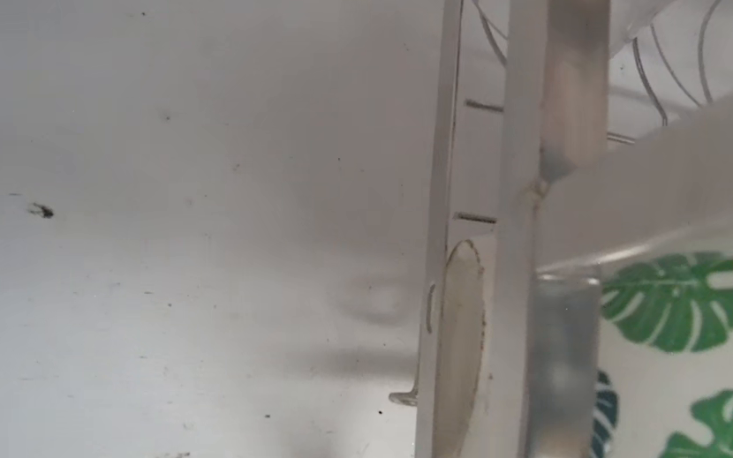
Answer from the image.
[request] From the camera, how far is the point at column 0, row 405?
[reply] 7.6 in
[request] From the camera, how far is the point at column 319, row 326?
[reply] 8.8 in
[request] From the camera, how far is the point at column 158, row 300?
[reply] 8.3 in
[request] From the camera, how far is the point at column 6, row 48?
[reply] 8.4 in
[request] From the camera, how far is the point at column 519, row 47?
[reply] 3.7 in
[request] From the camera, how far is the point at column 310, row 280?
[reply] 8.9 in
